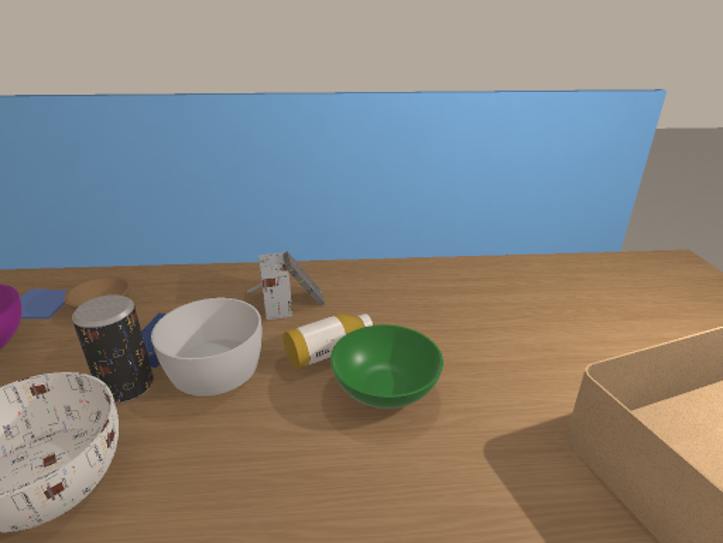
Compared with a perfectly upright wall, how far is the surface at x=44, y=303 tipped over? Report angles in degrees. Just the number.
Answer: 90
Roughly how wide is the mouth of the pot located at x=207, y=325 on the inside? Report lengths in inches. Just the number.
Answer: 5.2
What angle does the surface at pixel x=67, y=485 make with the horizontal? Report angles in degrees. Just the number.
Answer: 84
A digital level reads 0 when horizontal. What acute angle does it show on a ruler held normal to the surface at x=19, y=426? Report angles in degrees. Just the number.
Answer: 25
